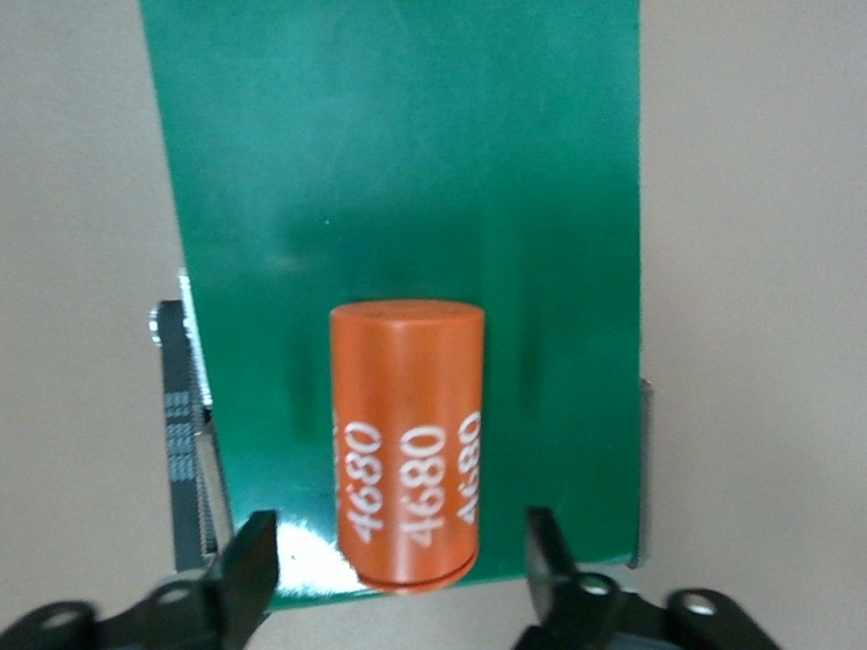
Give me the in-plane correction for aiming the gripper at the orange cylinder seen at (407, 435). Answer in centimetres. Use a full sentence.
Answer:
To center the orange cylinder seen at (407, 435) on the tool axis, the gripper moves 0.2 centimetres right and 3.6 centimetres up.
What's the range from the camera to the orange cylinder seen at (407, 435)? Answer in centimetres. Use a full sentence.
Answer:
The camera is separated from the orange cylinder seen at (407, 435) by 14.3 centimetres.
